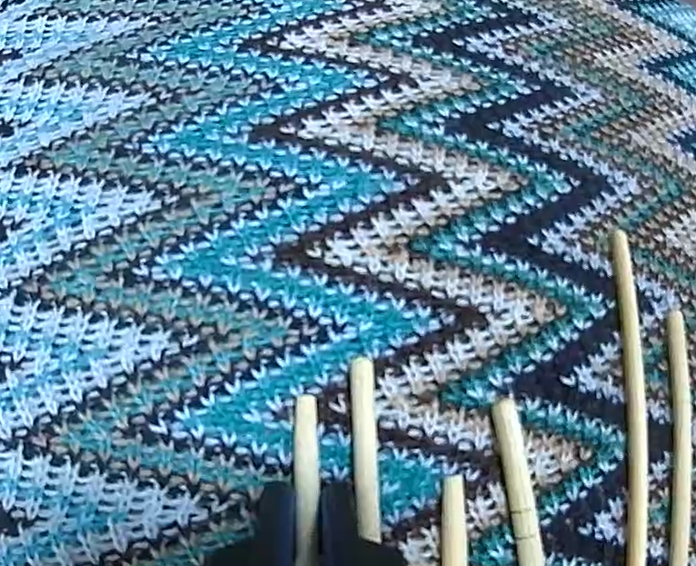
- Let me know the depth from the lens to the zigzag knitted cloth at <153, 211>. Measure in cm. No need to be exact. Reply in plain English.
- 14 centimetres, roughly.
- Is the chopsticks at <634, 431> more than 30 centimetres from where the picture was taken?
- No.
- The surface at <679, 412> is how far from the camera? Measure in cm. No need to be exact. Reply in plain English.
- Roughly 14 centimetres.
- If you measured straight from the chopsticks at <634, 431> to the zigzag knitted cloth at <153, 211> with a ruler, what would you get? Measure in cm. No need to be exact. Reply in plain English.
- 14 centimetres or so.
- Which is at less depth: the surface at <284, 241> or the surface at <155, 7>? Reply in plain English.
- Pretty sure it's the surface at <284, 241>.
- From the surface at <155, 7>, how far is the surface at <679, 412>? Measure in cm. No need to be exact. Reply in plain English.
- It comes to 21 centimetres.
